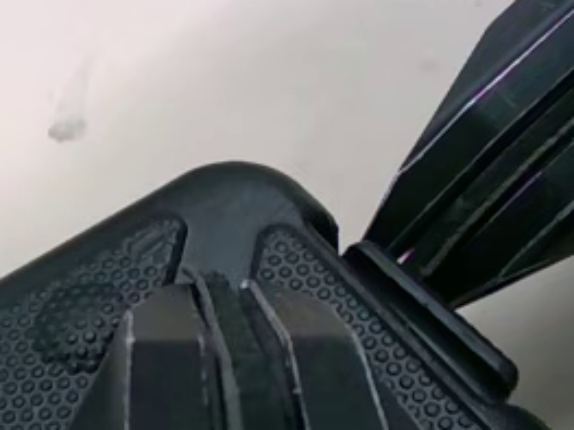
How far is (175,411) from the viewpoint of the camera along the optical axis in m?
0.063

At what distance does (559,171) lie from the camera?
0.121 m

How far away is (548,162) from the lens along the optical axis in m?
0.122

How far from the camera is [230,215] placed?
4.56 inches

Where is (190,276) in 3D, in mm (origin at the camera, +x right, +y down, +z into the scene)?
(-13, 8, 111)

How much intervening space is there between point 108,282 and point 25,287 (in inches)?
0.50

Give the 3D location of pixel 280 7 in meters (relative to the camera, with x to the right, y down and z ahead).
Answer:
(-0.002, -0.053, 0.229)

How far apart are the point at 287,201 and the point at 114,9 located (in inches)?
5.46

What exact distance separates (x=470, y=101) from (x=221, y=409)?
74 millimetres

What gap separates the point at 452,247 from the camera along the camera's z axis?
0.122 m

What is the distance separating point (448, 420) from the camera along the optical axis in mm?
100

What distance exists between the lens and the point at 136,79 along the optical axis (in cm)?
21.8

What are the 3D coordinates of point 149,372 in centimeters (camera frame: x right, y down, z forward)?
(-1.1, 1.2, 6.6)

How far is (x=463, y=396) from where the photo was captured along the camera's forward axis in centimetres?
10.3

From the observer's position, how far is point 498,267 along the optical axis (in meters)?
0.120
